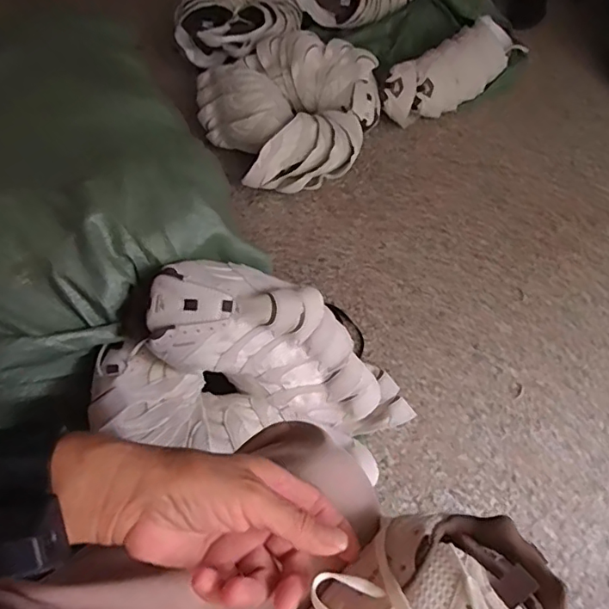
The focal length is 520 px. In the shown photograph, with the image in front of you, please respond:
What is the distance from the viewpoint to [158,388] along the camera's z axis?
0.698 m

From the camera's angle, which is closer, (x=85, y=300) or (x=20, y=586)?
(x=20, y=586)

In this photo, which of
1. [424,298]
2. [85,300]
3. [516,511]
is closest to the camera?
[85,300]

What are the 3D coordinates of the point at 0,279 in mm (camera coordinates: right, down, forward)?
(-379, -31, 648)

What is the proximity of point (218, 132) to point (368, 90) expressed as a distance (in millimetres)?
354

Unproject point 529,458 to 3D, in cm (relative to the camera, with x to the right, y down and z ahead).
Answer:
(35.1, 24.1, 81.0)

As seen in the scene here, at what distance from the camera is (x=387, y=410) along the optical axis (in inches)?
31.69

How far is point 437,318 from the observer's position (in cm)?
95.4

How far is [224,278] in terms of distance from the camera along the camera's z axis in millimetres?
699

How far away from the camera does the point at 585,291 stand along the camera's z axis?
99.7 cm

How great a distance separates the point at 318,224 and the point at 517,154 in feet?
1.697

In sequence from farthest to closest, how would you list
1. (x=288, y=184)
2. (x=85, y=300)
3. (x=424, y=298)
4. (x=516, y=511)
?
(x=288, y=184) > (x=424, y=298) > (x=516, y=511) > (x=85, y=300)

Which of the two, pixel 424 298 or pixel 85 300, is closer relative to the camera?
pixel 85 300

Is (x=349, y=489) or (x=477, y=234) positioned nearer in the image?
(x=349, y=489)

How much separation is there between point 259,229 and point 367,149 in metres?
0.347

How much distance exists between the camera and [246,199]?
43.47 inches

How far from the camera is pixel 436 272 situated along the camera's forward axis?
1017 mm

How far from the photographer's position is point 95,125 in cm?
73.8

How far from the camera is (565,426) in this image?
84.0cm

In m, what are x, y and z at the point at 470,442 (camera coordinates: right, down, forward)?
(0.264, 0.220, 0.827)

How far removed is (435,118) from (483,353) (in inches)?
25.45

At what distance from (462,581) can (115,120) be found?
2.385 feet

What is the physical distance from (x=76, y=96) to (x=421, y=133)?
0.794 metres
